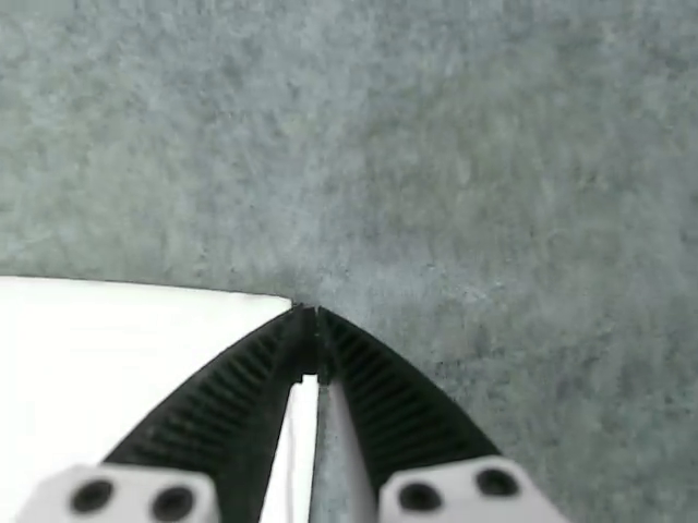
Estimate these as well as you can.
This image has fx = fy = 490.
- What's the distance to the spot at 164,409 from the camera position in millimetres? Just the number.
= 91
- Guess how far the spot at 155,345 is from the lens. (Unit: millimetres) Just the number.
= 144
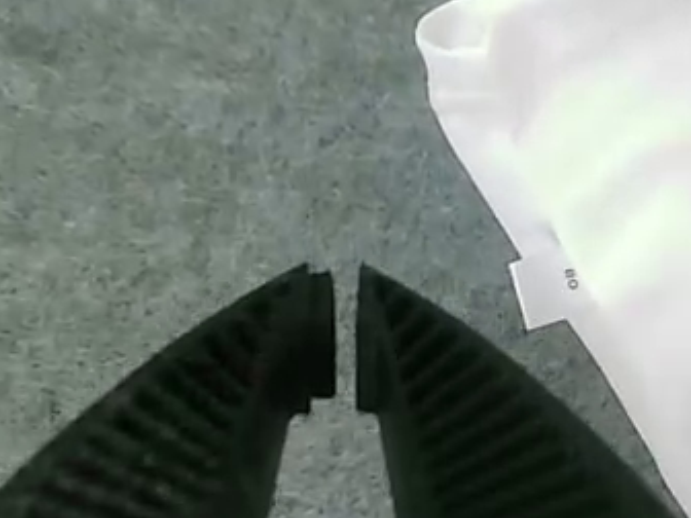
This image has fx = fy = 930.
- What's the distance to the spot at 13,321 from the camera position in millimetres? Just the number.
= 226
- Guess how far the spot at 613,243 is from the lens. (Unit: millimetres) Just the number.
= 188
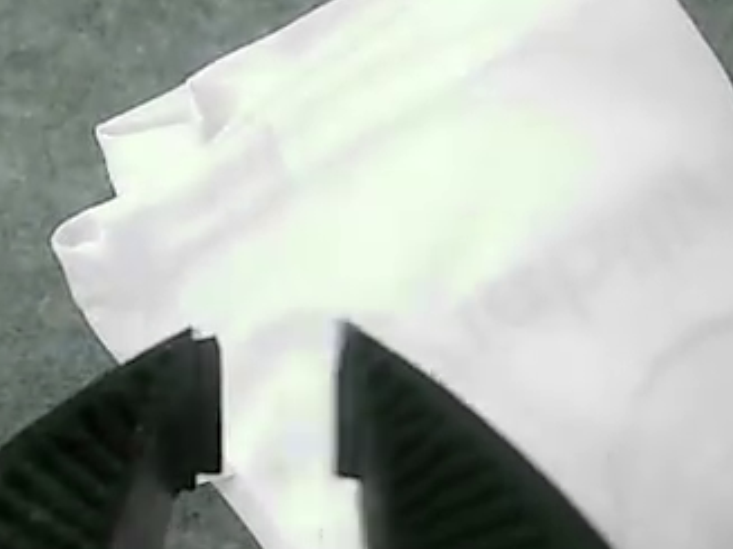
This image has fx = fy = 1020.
- What's the distance to the spot at 386,238 from the camera position in millimetres? Just the number.
= 242
- Guess how far the spot at 613,79 is from the lens. (Unit: millimetres) Just the number.
= 231
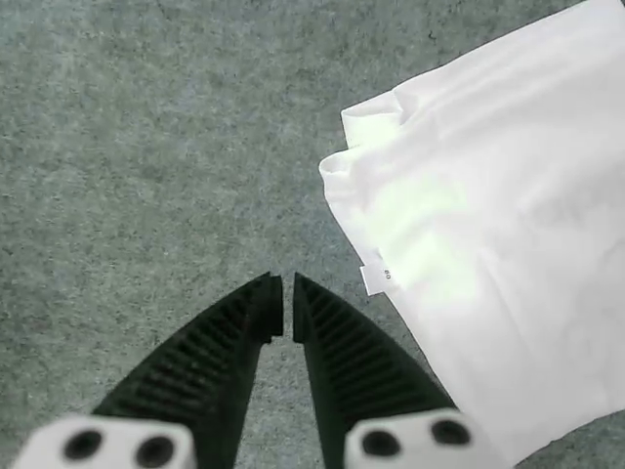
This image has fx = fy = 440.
- What's the distance to the spot at 409,110 from the camera position in millimetres? Just the number.
= 198
- Guess how far the spot at 499,414 is from the lens. (Unit: millimetres) Just the number.
= 208
